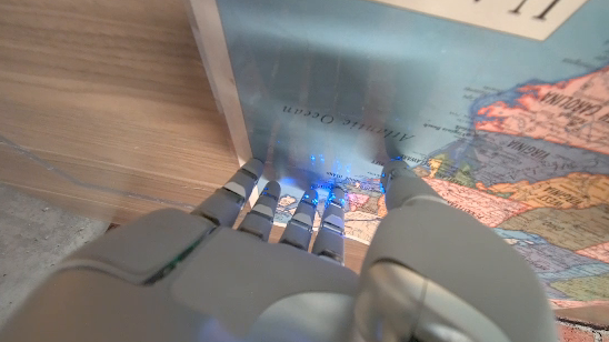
Where along the depth axis is the point at (542, 151), counting from the camera? Report lengths in centimeters.
9.9 cm
I'd like to know how much farther the point at (495, 169) is than the point at (563, 56) from where the camera is. Report lengths in centimeters.
3.8 cm
Would the point at (121, 139) be more than 50 cm from the camera in this shot? Yes or no?
no
From the camera, how far is the point at (547, 213)? Report lengths in centimeters.
13.4 cm
Which is farther from the spot the photo was taken from, the point at (42, 132) or the point at (101, 59)?
the point at (42, 132)
